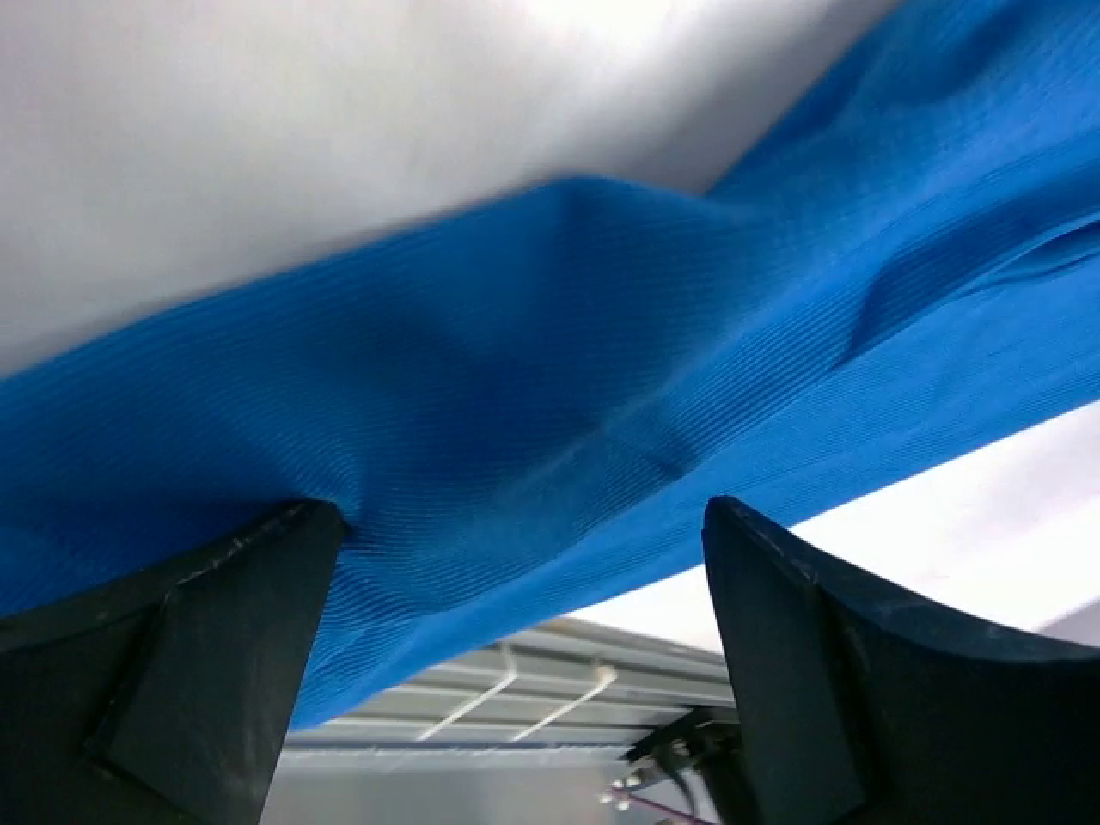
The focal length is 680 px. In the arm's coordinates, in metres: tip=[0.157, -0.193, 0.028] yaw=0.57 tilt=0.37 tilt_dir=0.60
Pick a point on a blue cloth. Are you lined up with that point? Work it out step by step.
Blue cloth: pixel (521, 385)
Going straight down, the gripper lands at: (512, 494)
Error right in the image ≈ 0.004 m
Error up in the image ≈ 0.032 m
Image right, in the arm's axes = (cos(yaw), sin(yaw)) = (cos(0.57), sin(0.57)) = (0.842, 0.540)
Image up, in the arm's axes = (-sin(yaw), cos(yaw)) = (-0.540, 0.842)
Move = error right × image right + error up × image up = 0.004 × (0.842, 0.540) + 0.032 × (-0.540, 0.842) = (-0.014, 0.029) m
Target = tip + move = (0.157, -0.193) + (-0.014, 0.029) = (0.143, -0.164) m
Length of the move = √((-0.014)² + 0.029²) = 0.032 m
Lined up (within 0.02 m)? 0.032 ≥ 0.02, so no
